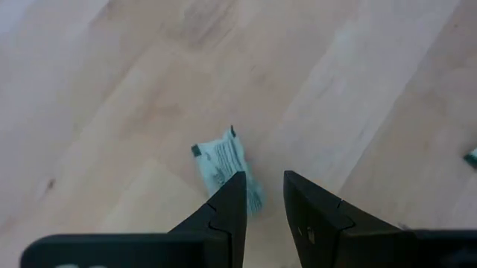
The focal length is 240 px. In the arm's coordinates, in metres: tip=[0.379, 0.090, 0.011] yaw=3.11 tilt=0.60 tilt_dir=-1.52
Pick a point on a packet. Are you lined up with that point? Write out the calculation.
Packet: at (226, 167)
Where the gripper would land, going straight down: (262, 180)
Gap right in the image ≈ -0.017 m
Gap up in the image ≈ 0.006 m
Image right, in the arm's axes = (cos(yaw), sin(yaw)) = (cos(3.11), sin(3.11)) = (-1.000, 0.032)
Image up, in the arm's axes = (-sin(yaw), cos(yaw)) = (-0.032, -1.000)
Move = gap right · image right + gap up · image up = -0.017 · (-1.000, 0.032) + 0.006 · (-0.032, -1.000) = (0.017, -0.007) m
Target = tip + move = (0.379, 0.090) + (0.017, -0.007) = (0.396, 0.083) m
Distance to move = √(0.017² + (-0.007)²) = 0.018 m
Lined up (within 0.02 m)? 0.018 < 0.02, so yes
